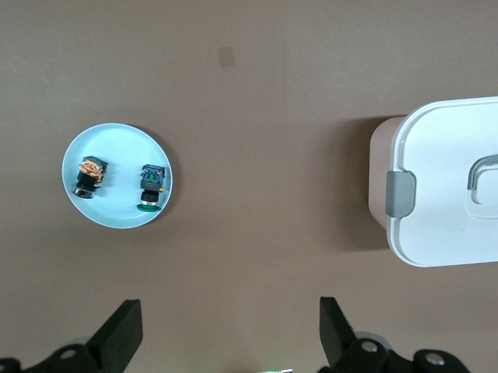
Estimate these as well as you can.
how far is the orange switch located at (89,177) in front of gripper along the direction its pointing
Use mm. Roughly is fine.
342 mm
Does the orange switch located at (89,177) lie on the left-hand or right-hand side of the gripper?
left
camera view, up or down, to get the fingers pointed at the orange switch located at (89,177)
up
